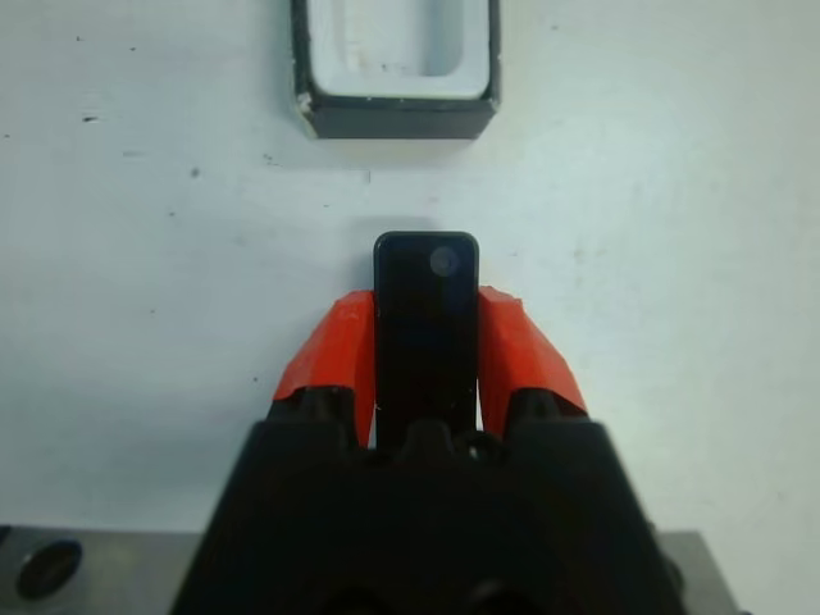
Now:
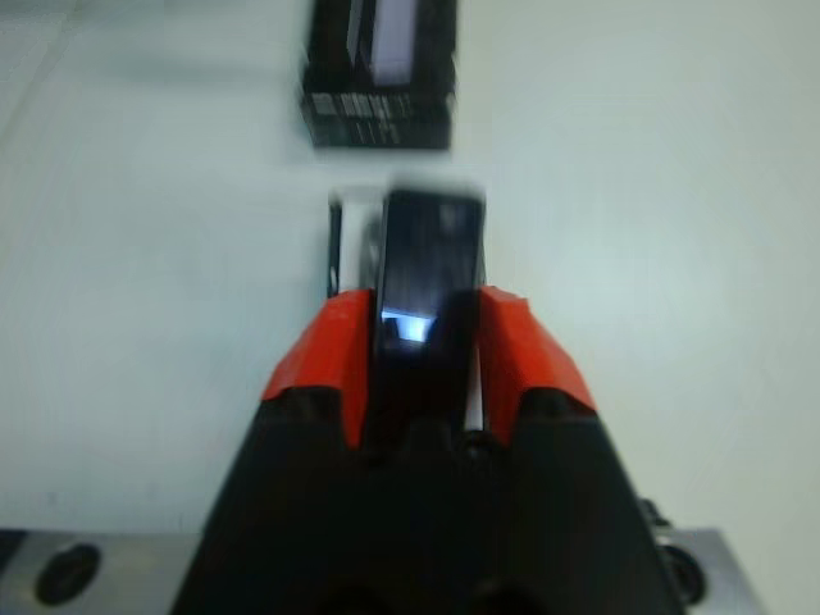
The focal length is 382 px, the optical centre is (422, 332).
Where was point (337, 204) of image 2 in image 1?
moved
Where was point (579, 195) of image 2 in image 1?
out of view
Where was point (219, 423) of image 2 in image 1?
[148, 48]
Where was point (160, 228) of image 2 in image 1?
out of view
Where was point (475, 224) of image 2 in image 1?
moved
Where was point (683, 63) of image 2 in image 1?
out of view
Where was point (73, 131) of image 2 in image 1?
out of view
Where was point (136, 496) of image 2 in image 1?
[56, 142]
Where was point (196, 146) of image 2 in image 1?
out of view
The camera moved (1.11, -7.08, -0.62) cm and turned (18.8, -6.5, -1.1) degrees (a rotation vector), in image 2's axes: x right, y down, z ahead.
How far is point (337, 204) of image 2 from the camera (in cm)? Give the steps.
Match in image 1: it moved, so can't triangulate
Estimated depth ≈ 12.5 cm
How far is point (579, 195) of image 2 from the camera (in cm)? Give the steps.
Match in image 1: out of view, so can't triangulate
Estimated depth ≈ 14.9 cm
